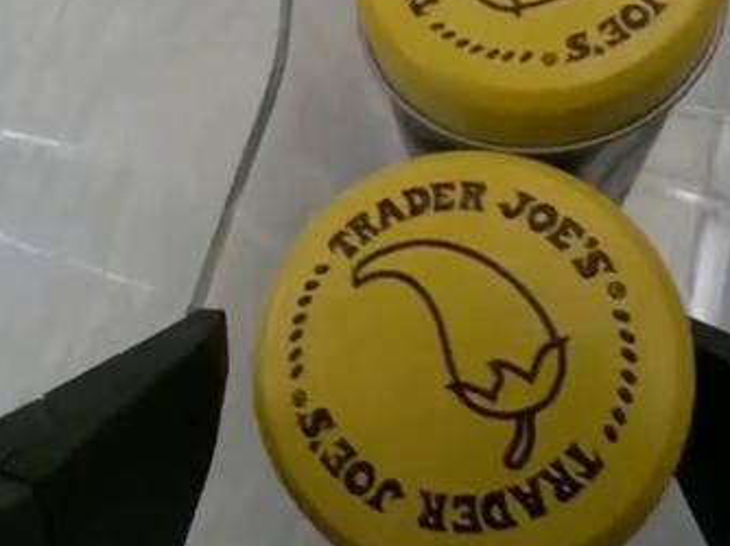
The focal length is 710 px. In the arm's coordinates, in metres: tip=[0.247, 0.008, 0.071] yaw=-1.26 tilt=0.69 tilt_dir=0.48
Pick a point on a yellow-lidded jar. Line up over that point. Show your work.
Yellow-lidded jar: at (475, 368)
Going straight down, the gripper lands at: (436, 339)
Gap right in the picture: about 0.006 m
Gap up in the picture: about -0.008 m
Picture right, in the arm's axes = (cos(yaw), sin(yaw)) = (cos(-1.26), sin(-1.26)) = (0.306, -0.952)
Picture up, in the arm's axes = (-sin(yaw), cos(yaw)) = (0.952, 0.306)
Move = gap right * picture right + gap up * picture up = 0.006 * (0.306, -0.952) + (-0.008) * (0.952, 0.306) = (-0.006, -0.008) m
Goal = tip + move = (0.247, 0.008) + (-0.006, -0.008) = (0.241, 0.000) m
Length of the move = sqrt((-0.006)^2 + (-0.008)^2) = 0.010 m
Lined up before the move (within 0.02 m)? 0.010 < 0.02, so yes
